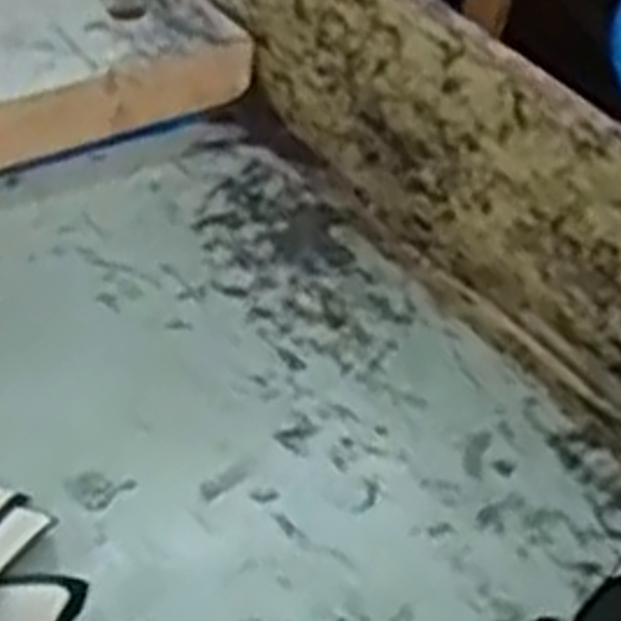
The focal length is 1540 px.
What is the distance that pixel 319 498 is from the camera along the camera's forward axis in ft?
1.961

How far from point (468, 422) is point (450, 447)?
0.67 inches

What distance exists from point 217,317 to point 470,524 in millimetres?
155

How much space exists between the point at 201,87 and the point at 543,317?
224 millimetres

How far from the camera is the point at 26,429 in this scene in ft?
1.966

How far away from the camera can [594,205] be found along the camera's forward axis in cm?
62.7

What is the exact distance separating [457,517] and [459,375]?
82mm

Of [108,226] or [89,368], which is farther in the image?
[108,226]

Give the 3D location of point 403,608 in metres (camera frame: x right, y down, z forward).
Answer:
(0.033, 0.106, 0.558)

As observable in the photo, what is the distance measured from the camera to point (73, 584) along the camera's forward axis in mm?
533

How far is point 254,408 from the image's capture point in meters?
0.631

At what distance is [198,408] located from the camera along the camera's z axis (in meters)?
0.626

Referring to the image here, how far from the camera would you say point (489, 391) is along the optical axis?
2.138 feet

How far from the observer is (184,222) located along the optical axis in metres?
0.727

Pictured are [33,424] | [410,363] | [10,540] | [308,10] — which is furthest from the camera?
[308,10]

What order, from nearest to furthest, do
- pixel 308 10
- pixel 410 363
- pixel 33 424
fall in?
pixel 33 424 → pixel 410 363 → pixel 308 10

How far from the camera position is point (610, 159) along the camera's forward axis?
60.6cm

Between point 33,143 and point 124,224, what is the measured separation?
6.6cm

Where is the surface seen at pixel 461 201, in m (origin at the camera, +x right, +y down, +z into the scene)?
(0.068, -0.049, 0.698)

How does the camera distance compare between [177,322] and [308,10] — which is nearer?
[177,322]

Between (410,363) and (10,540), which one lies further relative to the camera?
(410,363)

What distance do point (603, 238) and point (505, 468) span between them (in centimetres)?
10.1

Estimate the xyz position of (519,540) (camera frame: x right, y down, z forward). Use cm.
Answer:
(7.8, 8.6, 59.0)
